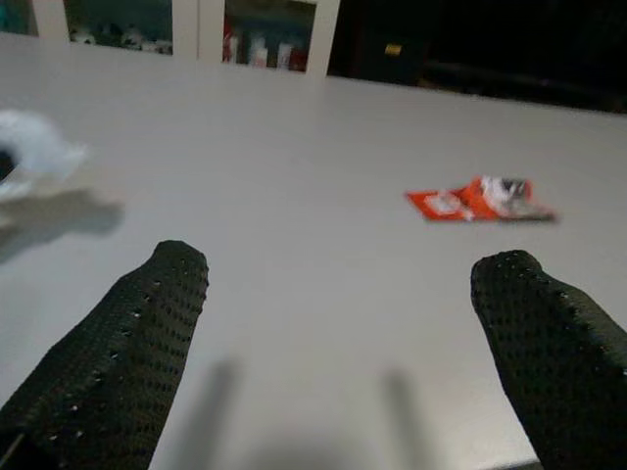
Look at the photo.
nearer to lens (pixel x=293, y=360 / pixel x=167, y=20):
pixel x=293, y=360
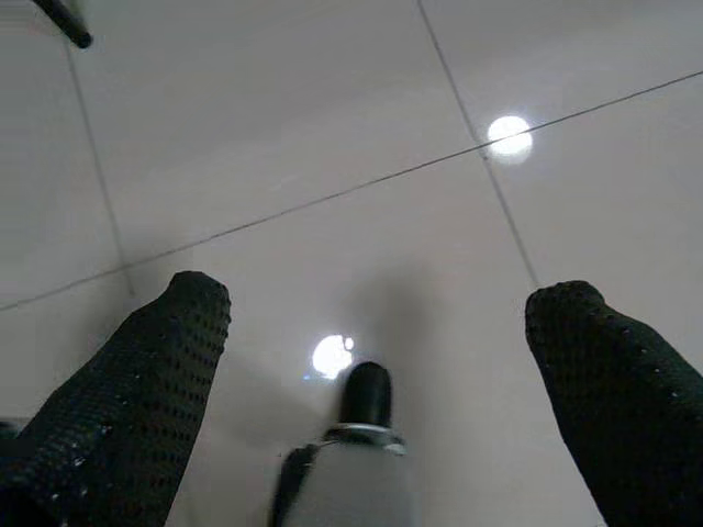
nearer to lens (pixel x=678, y=382 / pixel x=151, y=271):
pixel x=678, y=382
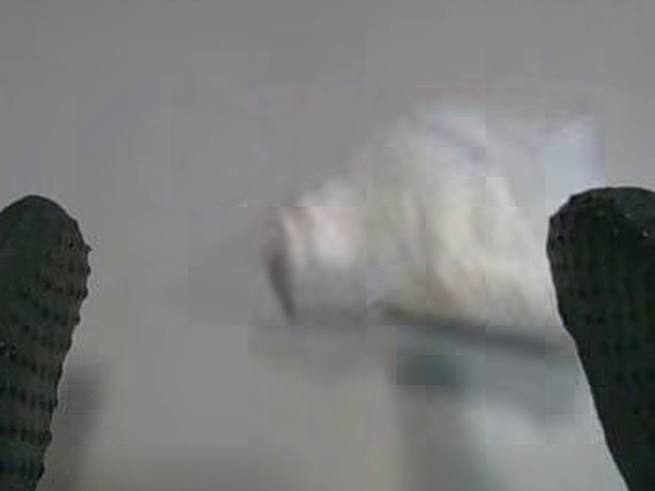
nearer to lens (pixel x=66, y=331 / pixel x=175, y=261):
pixel x=66, y=331
